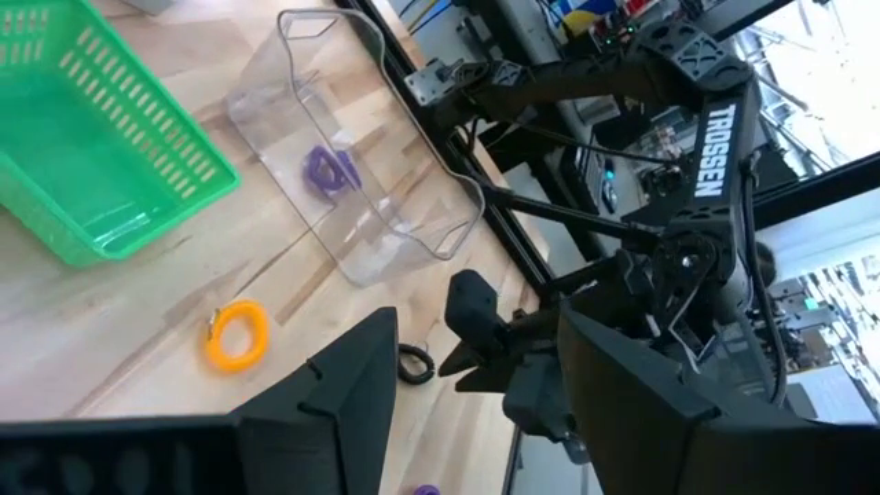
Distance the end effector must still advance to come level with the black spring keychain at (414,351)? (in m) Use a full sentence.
Measured along the approach axis, the fingertips are short of the black spring keychain at (414,351) by 0.322 m.
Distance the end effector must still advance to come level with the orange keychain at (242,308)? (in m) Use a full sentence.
Measured along the approach axis, the fingertips are short of the orange keychain at (242,308) by 0.220 m.
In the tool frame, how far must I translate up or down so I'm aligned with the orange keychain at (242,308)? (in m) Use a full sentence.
The TCP, moving up or down in the gripper's own frame to center on the orange keychain at (242,308), needs to go 0.108 m down.
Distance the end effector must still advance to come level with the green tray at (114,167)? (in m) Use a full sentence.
Measured along the approach axis, the fingertips are short of the green tray at (114,167) by 0.225 m.
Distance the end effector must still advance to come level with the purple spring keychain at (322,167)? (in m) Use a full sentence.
Measured along the approach axis, the fingertips are short of the purple spring keychain at (322,167) by 0.366 m.
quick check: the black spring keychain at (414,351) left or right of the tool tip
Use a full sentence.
To line up with the black spring keychain at (414,351), the gripper must shift left.
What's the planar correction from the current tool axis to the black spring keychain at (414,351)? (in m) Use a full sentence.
To line the gripper up with the black spring keychain at (414,351) in its own frame, it should move 0.043 m left and 0.212 m down.
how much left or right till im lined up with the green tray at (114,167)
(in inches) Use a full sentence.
To be in line with the green tray at (114,167), the fingertips should slide 9.8 in left.
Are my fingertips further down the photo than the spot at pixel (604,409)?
No.
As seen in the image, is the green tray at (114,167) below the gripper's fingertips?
No.
